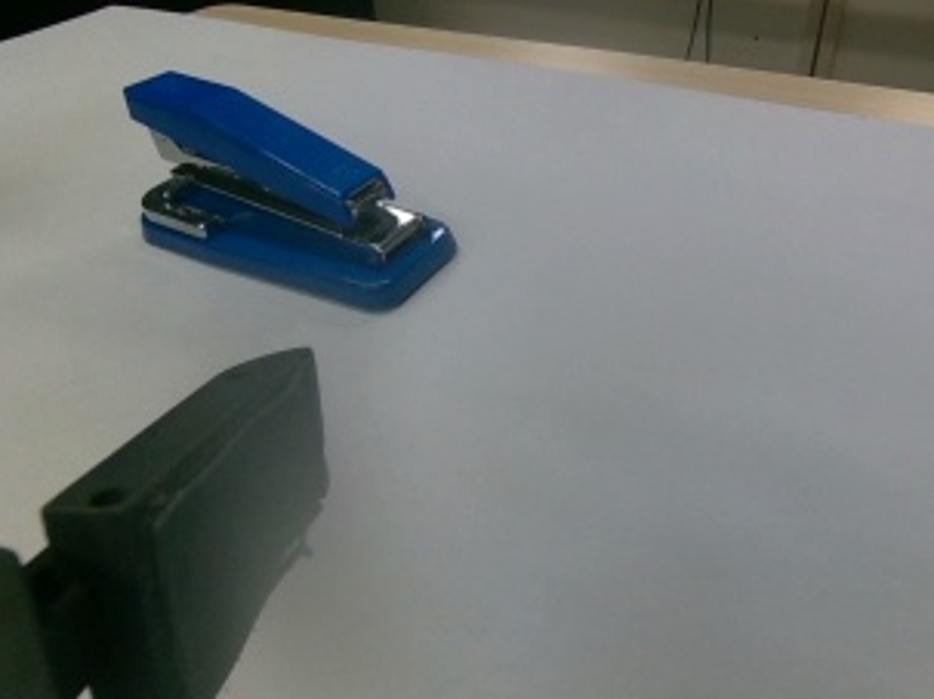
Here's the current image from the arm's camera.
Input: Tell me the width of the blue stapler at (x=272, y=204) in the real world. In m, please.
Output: I'd estimate 0.06 m.
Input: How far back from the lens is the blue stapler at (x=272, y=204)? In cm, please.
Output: About 25 cm.
